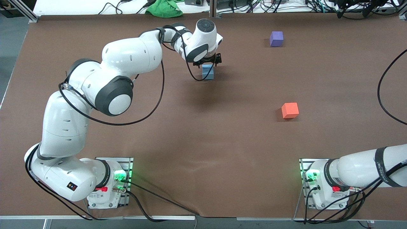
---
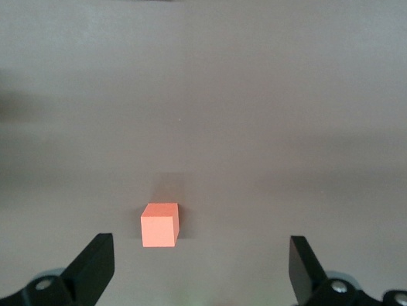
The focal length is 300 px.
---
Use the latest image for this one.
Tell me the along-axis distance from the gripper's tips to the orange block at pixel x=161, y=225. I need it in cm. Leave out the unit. 37.6
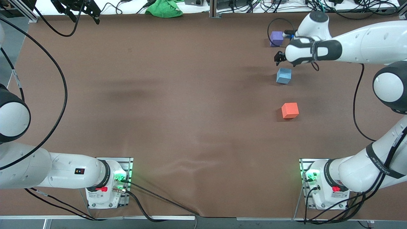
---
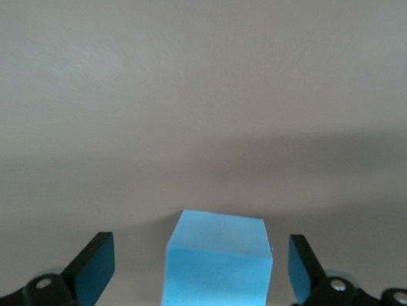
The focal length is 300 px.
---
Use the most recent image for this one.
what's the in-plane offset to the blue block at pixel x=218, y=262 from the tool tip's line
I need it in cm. 0.8 to the right; 0.9 down
